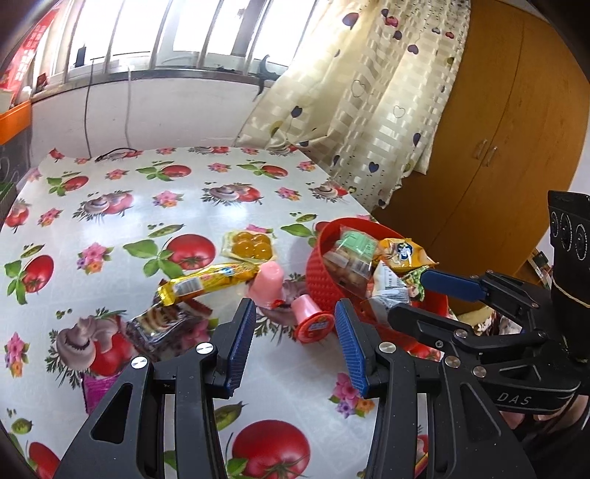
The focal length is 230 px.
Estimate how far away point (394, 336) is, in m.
0.208
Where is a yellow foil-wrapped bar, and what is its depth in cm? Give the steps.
Location: (212, 278)
Endpoints: (204, 267), (212, 291)
Apparent size = √((212 - 204)² + (291 - 267)²) = 25 px
True size ≈ 2.6 cm
Distance from the camera = focal length · true size / apparent size = 230 · 2.6 / 25 = 23.9 cm
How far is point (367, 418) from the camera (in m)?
0.174
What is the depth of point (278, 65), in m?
0.577
